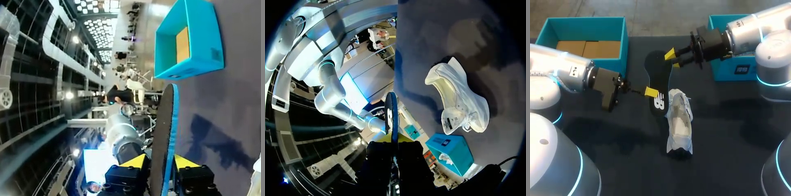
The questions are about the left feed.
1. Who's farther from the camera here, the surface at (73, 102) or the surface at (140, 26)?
The surface at (73, 102) is farther.
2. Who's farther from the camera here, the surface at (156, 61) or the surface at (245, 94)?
The surface at (156, 61) is farther.
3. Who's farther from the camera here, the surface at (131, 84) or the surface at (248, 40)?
The surface at (131, 84) is farther.
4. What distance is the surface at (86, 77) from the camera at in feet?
Somewhere near 24.5 ft.
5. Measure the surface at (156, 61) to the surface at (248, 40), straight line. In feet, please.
Just about 1.6 ft.
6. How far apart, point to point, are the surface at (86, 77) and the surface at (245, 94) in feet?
My estimate is 26.3 ft.
